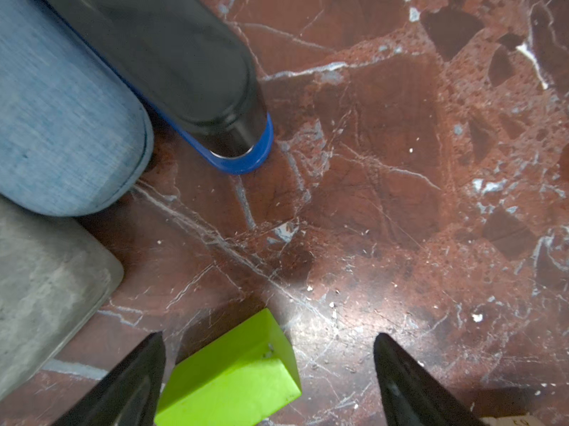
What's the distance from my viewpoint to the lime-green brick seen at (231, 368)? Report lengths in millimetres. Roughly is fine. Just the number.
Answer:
104
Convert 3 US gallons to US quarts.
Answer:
12 US quarts
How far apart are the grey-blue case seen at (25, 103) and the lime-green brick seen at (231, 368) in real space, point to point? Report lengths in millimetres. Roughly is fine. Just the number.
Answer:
122
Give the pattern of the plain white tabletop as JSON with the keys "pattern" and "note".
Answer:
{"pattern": "pale veins and patches", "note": "The surface is not plain white; it is reddish-brown stone."}
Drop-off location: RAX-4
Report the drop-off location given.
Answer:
RAX-4
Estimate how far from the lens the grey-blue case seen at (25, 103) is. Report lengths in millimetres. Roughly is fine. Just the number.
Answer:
77
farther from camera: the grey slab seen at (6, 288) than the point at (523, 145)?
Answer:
no
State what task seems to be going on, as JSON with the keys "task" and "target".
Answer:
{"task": "probably lining up the gripper to pick up an object", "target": "possibly the lime-green block"}
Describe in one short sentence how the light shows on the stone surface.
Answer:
The polished stone has soft, glossy reflections, mostly toward the lower part of the photo.
